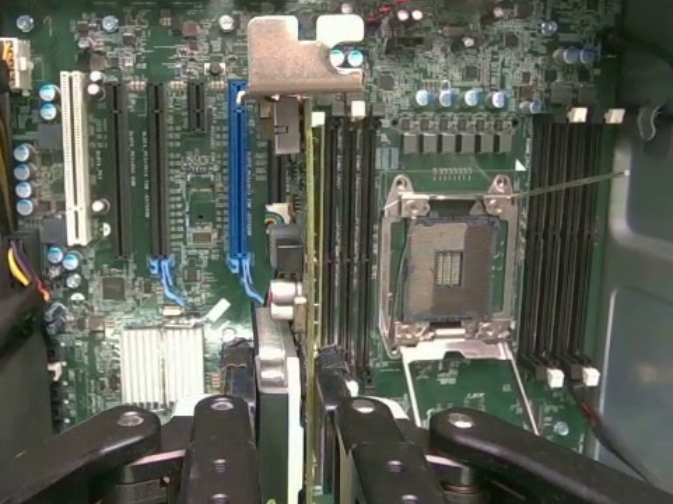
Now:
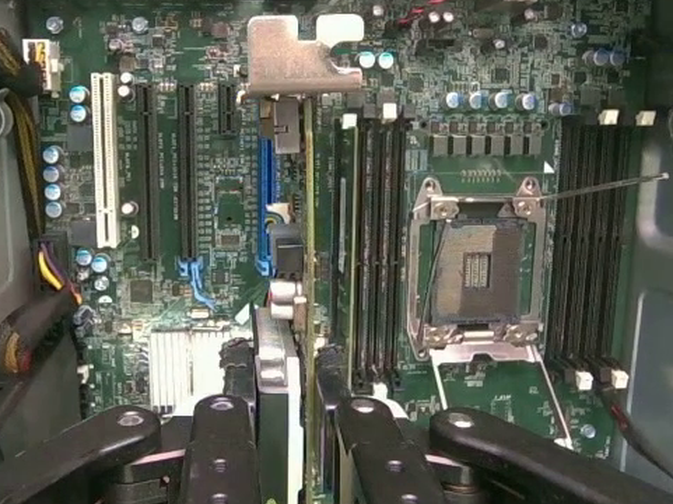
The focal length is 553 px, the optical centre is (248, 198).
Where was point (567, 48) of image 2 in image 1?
[537, 46]
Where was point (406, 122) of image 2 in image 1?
[375, 120]
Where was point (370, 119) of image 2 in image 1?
[339, 117]
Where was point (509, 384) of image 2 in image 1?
[482, 382]
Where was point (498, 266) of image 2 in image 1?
[470, 264]
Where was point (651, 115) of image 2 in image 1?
[620, 113]
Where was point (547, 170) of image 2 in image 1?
[519, 167]
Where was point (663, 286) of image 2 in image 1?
[634, 283]
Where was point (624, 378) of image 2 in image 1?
[596, 376]
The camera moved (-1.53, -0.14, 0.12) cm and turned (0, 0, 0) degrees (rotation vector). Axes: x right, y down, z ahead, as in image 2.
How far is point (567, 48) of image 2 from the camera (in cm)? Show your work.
Match in image 1: (537, 46)
Lens distortion: small
With the camera's turn undone = (537, 46) rotated by (0, 0, 0) degrees = (537, 46)
Disparity in x = 537 - 567 = -30 px
Pixels from centre = 537 - 248 = 289 px
Depth = (focal length * move right - pixels from centre * move ahead) / disparity = (553 * (-1.53) - 289 * 0.12) / (-30) = (-846.09 - 34.68) / (-30) = -880.77 / (-30) = 29.4 cm
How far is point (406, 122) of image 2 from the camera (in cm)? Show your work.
Match in image 1: (375, 120)
Lens distortion: small
With the camera's turn undone = (375, 120) rotated by (0, 0, 0) degrees = (375, 120)
Disparity in x = 375 - 406 = -31 px
Pixels from centre = 375 - 248 = 127 px
Depth = (focal length * move right - pixels from centre * move ahead) / disparity = (553 * (-1.53) - 127 * 0.12) / (-31) = (-846.09 - 15.24) / (-31) = -861.33 / (-31) = 27.8 cm
